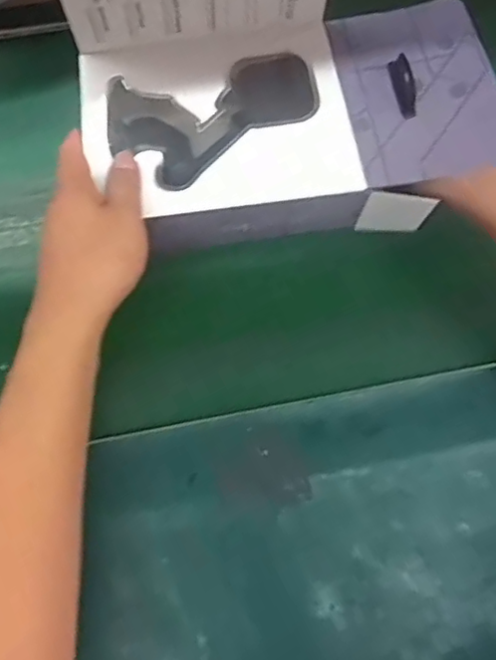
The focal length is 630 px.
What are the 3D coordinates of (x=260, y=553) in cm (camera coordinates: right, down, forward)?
(0.3, 13.5, 46.8)

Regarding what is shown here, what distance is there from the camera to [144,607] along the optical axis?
44.8 cm

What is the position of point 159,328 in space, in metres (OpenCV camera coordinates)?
(-0.069, -0.005, 0.493)

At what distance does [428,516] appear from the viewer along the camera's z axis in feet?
1.588

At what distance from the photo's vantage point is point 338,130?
1.479 ft

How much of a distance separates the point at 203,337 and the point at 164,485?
0.104 metres

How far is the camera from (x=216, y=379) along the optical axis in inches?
19.76

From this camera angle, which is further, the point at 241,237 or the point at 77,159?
the point at 241,237

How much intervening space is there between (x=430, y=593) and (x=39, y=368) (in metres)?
0.285

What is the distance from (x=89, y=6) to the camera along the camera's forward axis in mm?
405

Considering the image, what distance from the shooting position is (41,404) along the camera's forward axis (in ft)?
1.146

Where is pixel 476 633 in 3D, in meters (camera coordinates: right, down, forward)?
(0.131, 0.170, 0.469)

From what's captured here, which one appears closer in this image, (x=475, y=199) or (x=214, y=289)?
(x=475, y=199)

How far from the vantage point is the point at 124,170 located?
427 millimetres

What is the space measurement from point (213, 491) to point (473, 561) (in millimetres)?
167

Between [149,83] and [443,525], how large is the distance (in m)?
0.365

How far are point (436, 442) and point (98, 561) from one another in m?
0.240

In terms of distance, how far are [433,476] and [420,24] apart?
1.059ft

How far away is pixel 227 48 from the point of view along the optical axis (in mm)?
466

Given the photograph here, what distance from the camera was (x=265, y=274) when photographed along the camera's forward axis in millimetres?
496

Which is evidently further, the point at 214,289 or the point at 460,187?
the point at 214,289
